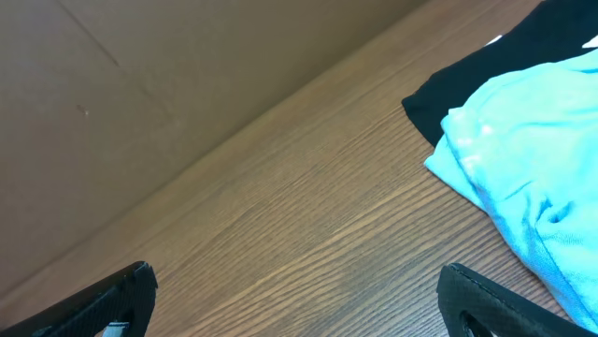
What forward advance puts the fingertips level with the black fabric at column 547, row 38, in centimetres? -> 30.1cm.
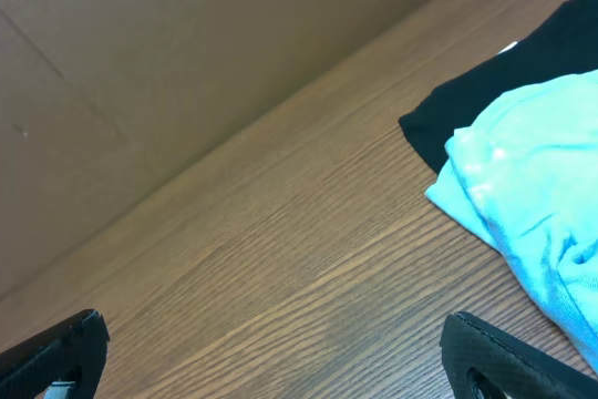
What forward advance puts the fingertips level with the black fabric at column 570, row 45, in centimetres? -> 30.1cm.
